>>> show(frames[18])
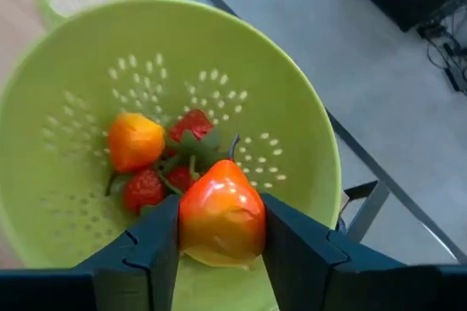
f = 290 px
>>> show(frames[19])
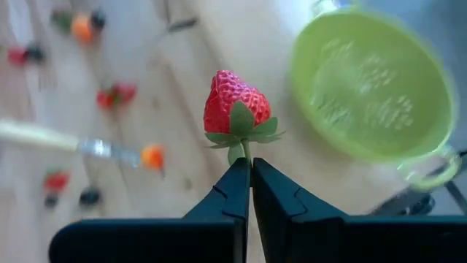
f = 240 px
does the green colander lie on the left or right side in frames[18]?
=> left
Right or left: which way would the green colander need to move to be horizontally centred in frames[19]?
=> left
